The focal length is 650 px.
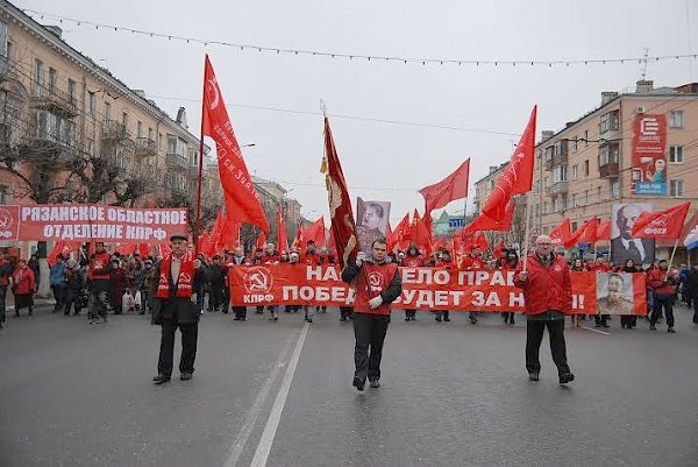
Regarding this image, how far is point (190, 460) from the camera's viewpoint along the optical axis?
15.5ft

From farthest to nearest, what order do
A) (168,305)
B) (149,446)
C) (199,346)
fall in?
(199,346) > (168,305) > (149,446)

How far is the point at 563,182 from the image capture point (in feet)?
198

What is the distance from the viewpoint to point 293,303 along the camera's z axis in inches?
653

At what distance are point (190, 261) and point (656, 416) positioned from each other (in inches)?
214

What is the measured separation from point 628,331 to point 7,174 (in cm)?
2727

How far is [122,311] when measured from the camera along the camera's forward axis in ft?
60.5

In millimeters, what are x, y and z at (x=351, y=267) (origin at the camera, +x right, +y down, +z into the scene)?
(33, 381, 7305)

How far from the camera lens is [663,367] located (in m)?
9.52

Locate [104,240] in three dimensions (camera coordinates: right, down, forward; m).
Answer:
(-6.56, 0.19, 17.34)

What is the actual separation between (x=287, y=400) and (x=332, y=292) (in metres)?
9.82

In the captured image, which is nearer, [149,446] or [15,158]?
[149,446]

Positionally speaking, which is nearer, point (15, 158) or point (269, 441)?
point (269, 441)

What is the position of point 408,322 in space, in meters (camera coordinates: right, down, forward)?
(1.49, 2.19, 16.05)

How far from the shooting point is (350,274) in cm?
728

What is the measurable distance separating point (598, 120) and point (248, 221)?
48.4m

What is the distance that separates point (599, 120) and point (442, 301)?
137 feet

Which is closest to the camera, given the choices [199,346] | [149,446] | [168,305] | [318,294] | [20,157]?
[149,446]

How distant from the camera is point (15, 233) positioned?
17.1 m

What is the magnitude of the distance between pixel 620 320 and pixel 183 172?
1452 inches

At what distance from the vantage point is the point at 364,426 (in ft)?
18.7

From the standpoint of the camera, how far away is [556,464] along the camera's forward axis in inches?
187

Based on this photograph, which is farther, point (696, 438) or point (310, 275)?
point (310, 275)
